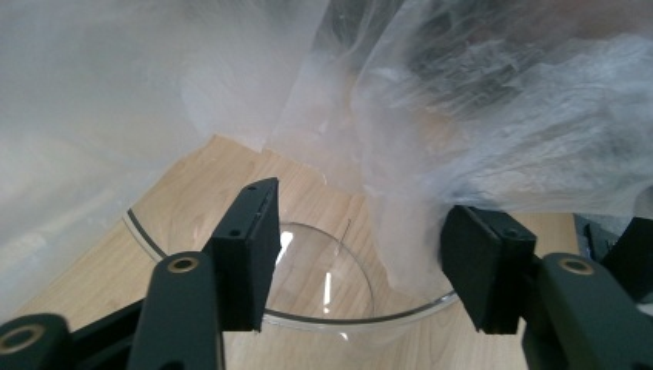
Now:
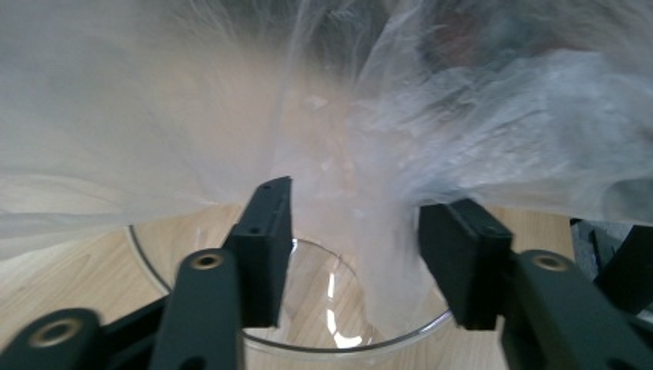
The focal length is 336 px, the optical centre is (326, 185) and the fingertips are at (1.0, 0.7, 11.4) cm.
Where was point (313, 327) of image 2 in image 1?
[313, 314]
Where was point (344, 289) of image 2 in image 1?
[345, 274]
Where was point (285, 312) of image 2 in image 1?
[283, 298]
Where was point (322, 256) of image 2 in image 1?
[323, 241]
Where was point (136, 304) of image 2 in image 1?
[128, 290]
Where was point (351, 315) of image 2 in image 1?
[353, 301]
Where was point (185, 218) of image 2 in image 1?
[183, 199]
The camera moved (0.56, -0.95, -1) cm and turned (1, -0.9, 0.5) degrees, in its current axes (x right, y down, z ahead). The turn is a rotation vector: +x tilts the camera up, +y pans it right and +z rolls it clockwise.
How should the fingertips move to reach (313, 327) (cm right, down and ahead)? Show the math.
In image 1: (313, 314)
Lens distortion: small
Corrected for the turn = (313, 314) rotated by (-1, 0.9, -0.5) degrees = (319, 321)
Disparity in x = 319 - 313 = 6 px, too small to triangulate
Estimated depth ~ 26.5 cm
Right of the camera = (x - centre x) * depth / focal length = (313 - 326) * 26.5 / 336 = -1.0 cm
Down from the camera = (y - centre y) * depth / focal length = (327 - 185) * 26.5 / 336 = 11.2 cm
Offset = (right, down, depth) - fingertips = (-1.0, 11.2, 26.5) - (1.0, 0.7, 11.4) = (-2.0, 10.5, 15.1) cm
Is that point where the fingertips would close? no
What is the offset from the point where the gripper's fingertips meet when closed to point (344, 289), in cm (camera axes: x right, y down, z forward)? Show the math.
In image 1: (345, 274)
Lens distortion: small
Corrected for the turn = (345, 274) rotated by (-1, 0.9, -0.5) degrees = (351, 280)
Disparity in y = 280 - 289 = -9 px, too small to triangulate
Estimated depth ~ 29.3 cm
Right of the camera = (x - centre x) * depth / focal length = (344 - 326) * 29.3 / 336 = 1.6 cm
Down from the camera = (y - centre y) * depth / focal length = (289 - 185) * 29.3 / 336 = 9.1 cm
Offset = (right, down, depth) - fingertips = (1.6, 9.1, 29.3) - (1.0, 0.7, 11.4) = (0.6, 8.4, 17.9) cm
Is that point where the fingertips would close? no
